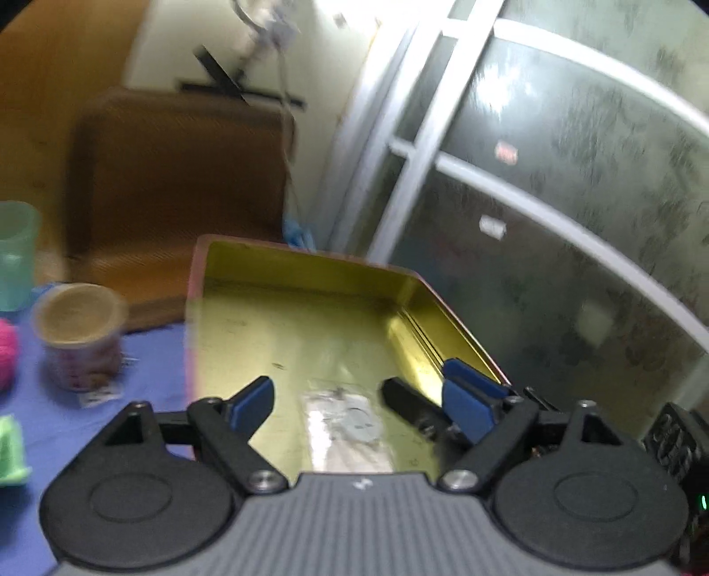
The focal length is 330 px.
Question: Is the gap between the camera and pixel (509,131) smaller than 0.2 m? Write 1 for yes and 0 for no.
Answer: 0

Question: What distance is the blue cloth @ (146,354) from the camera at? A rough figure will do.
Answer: ~25 cm

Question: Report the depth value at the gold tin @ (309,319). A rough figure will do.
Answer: ~39 cm

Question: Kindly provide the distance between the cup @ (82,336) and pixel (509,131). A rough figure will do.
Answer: ~57 cm

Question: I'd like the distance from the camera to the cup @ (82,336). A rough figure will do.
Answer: ~17 cm

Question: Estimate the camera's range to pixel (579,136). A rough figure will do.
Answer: ~35 cm

